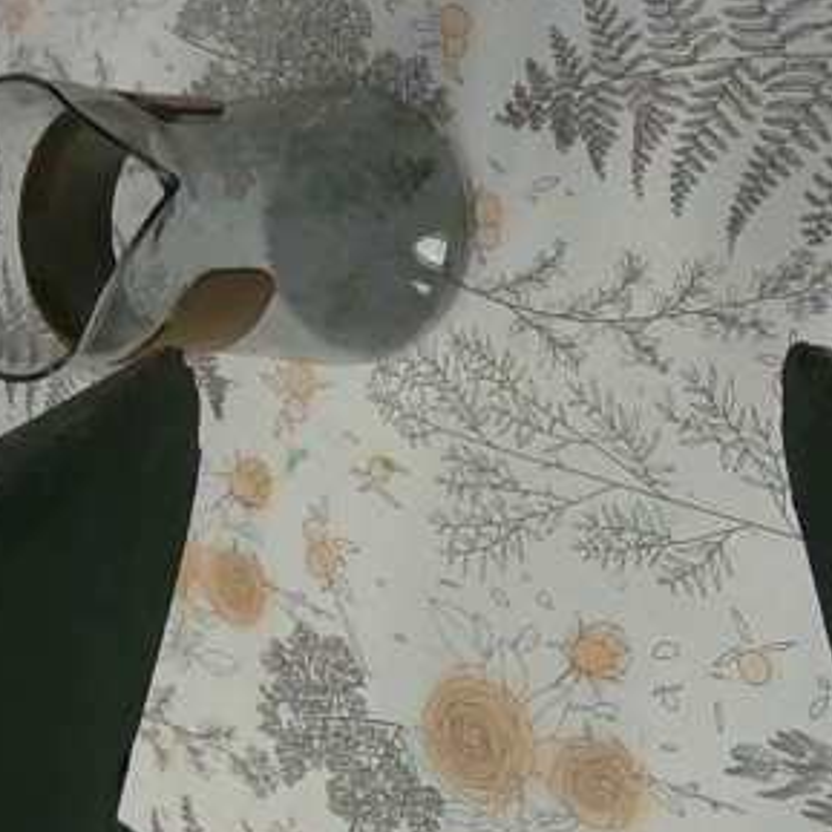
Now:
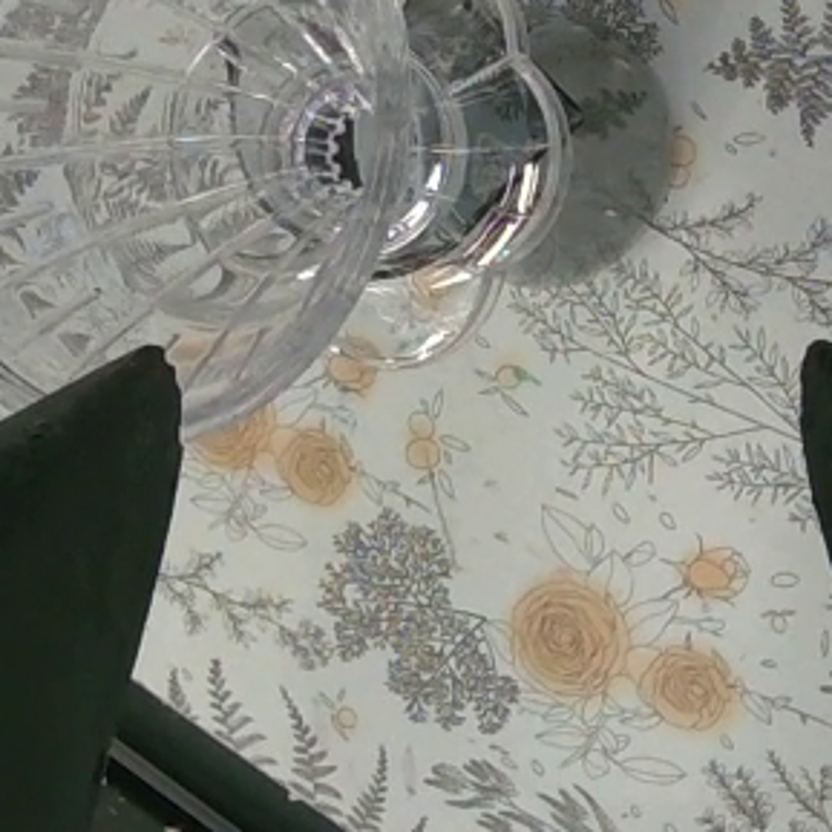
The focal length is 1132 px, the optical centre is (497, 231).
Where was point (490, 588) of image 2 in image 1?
[400, 693]
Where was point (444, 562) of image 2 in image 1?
[356, 671]
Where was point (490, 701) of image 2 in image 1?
[420, 815]
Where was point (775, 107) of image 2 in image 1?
[564, 146]
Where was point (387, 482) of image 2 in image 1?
[295, 593]
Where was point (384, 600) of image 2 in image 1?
[312, 717]
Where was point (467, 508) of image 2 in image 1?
[367, 611]
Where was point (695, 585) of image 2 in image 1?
[582, 667]
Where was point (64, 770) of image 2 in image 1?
on the gripper
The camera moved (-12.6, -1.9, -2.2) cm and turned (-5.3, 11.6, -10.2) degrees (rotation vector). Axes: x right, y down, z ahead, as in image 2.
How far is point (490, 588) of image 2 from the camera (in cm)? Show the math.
Match in image 1: (400, 693)
Lens distortion: small
With the camera's turn undone = (400, 693) rotated by (5.3, -11.6, 10.2) degrees = (96, 548)
Parallax in x = 96 - 490 = -394 px
Pixels from centre = 96 - 497 = -401 px
Depth = (focal length * move right - pixels from centre * move ahead) / parallax = (1132 * (-12.6) - (-401) * (-2.2)) / (-394) = (-14263.2 - 882.2) / (-394) = -15145.4 / (-394) = 38.4 cm
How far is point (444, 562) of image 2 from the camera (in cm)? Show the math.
Match in image 1: (356, 671)
Lens distortion: small
With the camera's turn undone = (356, 671) rotated by (5.3, -11.6, 10.2) degrees = (53, 522)
Parallax in x = 53 - 444 = -391 px
Pixels from centre = 53 - 497 = -444 px
Depth = (focal length * move right - pixels from centre * move ahead) / parallax = (1132 * (-12.6) - (-444) * (-2.2)) / (-391) = (-14263.2 - 976.8) / (-391) = -15240 / (-391) = 39.0 cm
